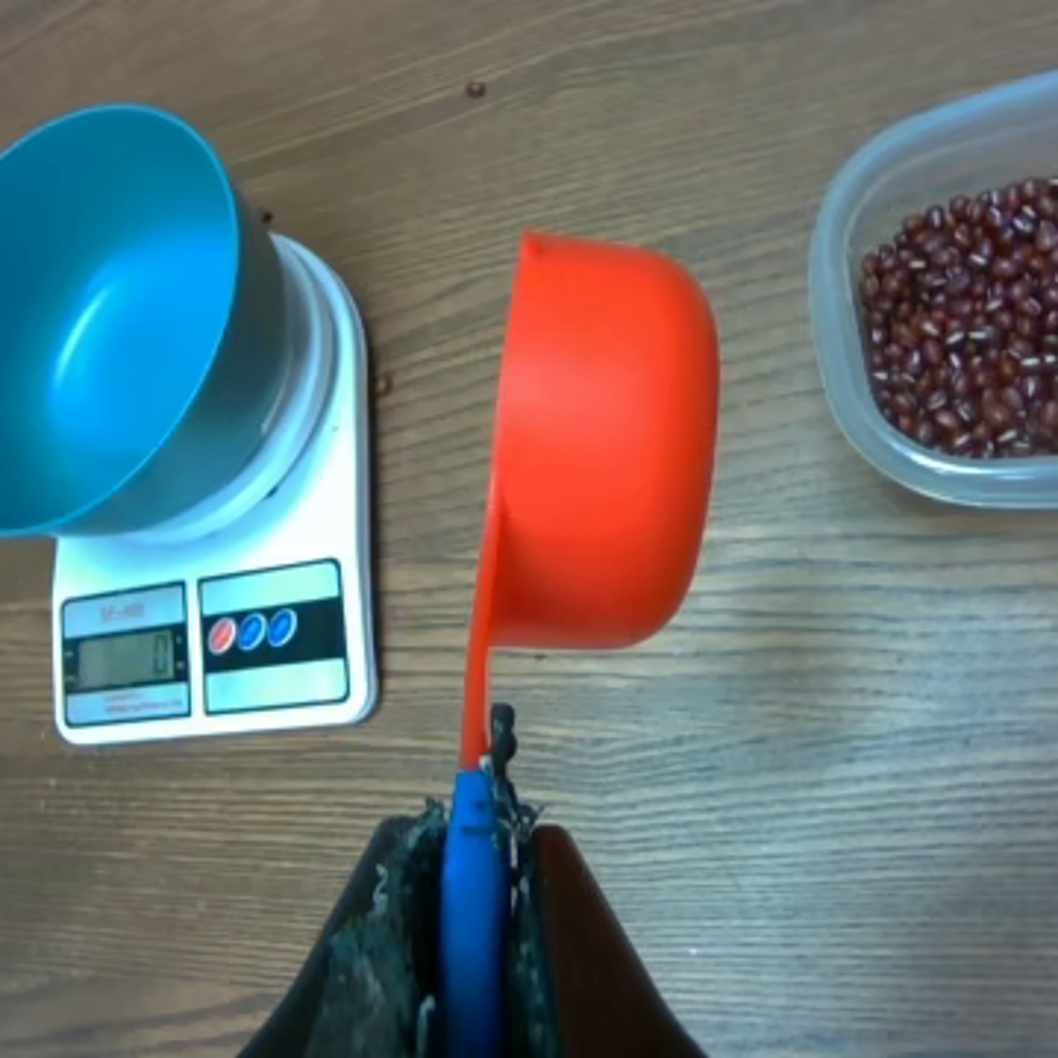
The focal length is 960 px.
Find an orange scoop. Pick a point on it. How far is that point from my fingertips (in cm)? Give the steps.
Where the fingertips would meet: at (501, 875), depth ~ 9.5 cm
Orange scoop: at (612, 348), depth ~ 11.6 cm
Forward = object depth - fingertip depth = 11.6 - 9.5 = 2.1 cm
Right of the fingertips ~ 1.3 cm
Down from the fingertips ~ -5.6 cm
Distance = sqrt(forward**2 + right**2 + down**2) = sqrt(2.1**2 + 1.3**2 + (-5.6)**2) = 6.1 cm
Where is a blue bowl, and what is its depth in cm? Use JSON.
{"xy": [83, 368], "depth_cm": 41.7}
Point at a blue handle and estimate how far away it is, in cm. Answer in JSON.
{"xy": [474, 894], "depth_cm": 7.6}
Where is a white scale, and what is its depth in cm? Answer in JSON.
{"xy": [213, 612], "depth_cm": 38.5}
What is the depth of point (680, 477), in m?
0.117
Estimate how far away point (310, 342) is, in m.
0.375
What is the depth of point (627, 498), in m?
0.115
